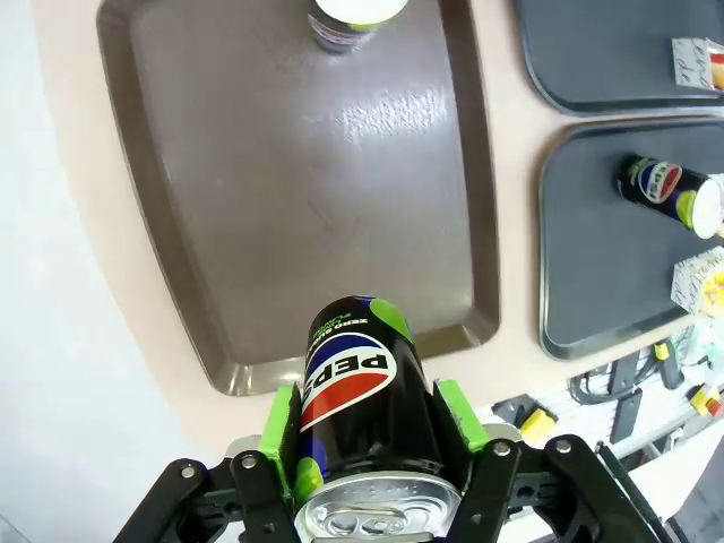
How much farther from the viewer is point (x=318, y=217) than point (x=341, y=394)? Reply in plain English.
Answer: 21.6 cm, approximately.
Is distance camera to the black drink can @ (x=359, y=379) smaller than 30 cm? True or false?
Answer: true
Ranking point (x=541, y=465) and point (x=673, y=74) by distance from the camera, which comes out farther? Reply in plain English.
Answer: Point (x=673, y=74) lies farther out.
